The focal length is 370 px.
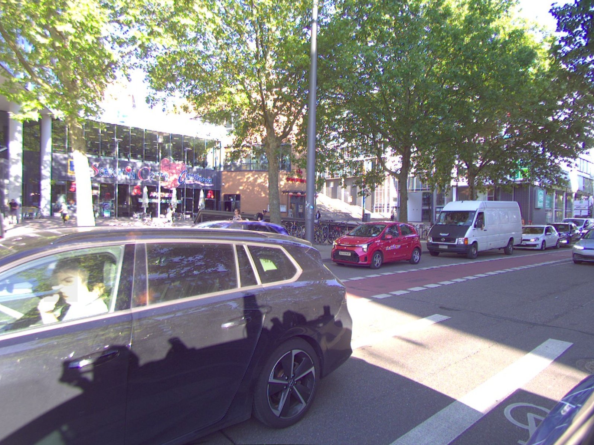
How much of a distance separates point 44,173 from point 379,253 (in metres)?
33.7

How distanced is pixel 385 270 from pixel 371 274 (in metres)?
1.07

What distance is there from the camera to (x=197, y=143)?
4868cm

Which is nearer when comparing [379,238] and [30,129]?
[379,238]

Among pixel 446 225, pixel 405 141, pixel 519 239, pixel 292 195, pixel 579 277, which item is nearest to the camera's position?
pixel 579 277

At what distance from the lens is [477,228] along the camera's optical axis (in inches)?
628

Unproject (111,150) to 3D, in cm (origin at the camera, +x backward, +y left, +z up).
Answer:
(-3881, 2022, 752)

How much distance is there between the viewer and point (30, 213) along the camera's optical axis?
33037 millimetres

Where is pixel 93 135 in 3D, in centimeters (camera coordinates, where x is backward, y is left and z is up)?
(-4405, 2519, 1040)

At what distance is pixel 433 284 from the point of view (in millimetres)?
8865

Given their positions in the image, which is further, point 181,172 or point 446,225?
point 181,172

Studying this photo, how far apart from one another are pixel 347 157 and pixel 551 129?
1567 centimetres

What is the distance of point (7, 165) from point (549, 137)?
3826cm

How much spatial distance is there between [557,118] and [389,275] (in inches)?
1042

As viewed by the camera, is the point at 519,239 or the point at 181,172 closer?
the point at 519,239

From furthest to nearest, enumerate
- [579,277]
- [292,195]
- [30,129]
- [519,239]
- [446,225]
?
[292,195] → [30,129] → [519,239] → [446,225] → [579,277]

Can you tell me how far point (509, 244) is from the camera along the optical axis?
60.6ft

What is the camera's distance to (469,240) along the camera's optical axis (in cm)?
1561

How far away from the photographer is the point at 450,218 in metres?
17.7

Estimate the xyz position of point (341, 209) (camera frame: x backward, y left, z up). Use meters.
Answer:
(-70.92, -8.33, 2.45)

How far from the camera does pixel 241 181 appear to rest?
45013 millimetres

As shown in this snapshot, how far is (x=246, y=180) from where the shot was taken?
4490 cm

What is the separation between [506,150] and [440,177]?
222 inches
